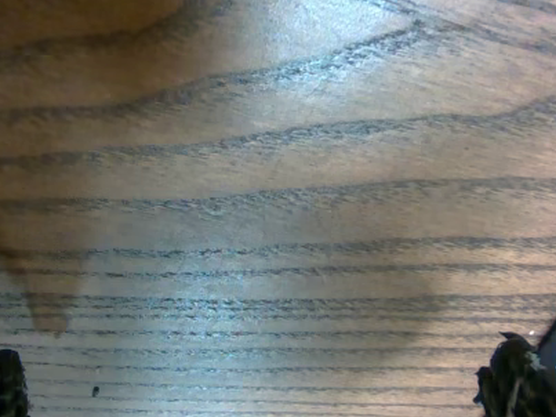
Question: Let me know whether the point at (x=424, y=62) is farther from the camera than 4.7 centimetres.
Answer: yes

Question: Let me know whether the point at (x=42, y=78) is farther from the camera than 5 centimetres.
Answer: yes

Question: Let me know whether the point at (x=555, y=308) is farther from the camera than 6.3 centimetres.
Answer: yes

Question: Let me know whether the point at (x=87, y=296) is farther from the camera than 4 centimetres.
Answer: yes

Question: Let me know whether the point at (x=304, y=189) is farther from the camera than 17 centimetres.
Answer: no

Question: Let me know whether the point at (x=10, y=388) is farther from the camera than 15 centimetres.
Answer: no

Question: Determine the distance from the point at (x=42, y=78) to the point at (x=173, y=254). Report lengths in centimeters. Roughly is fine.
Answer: 4 centimetres

